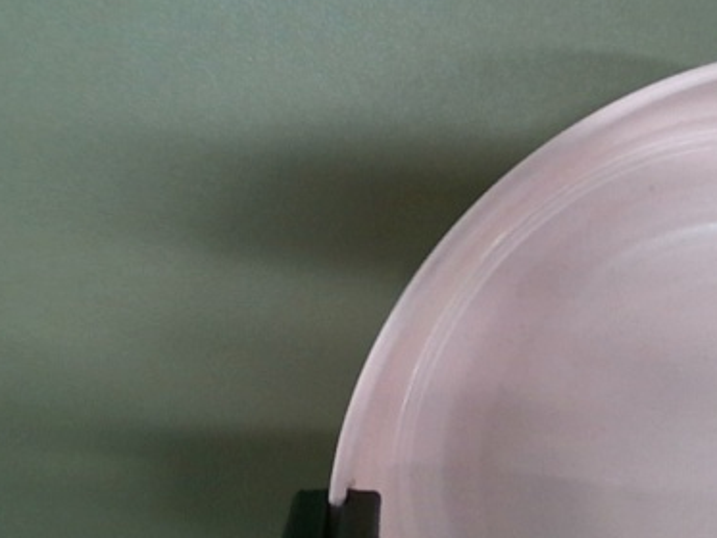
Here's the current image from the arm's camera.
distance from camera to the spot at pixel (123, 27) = 18.3 cm
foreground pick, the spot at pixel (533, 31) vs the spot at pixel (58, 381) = the spot at pixel (533, 31)
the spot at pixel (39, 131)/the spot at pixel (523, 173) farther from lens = the spot at pixel (39, 131)
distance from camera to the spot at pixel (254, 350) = 20.4 cm
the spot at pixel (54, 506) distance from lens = 21.9 cm
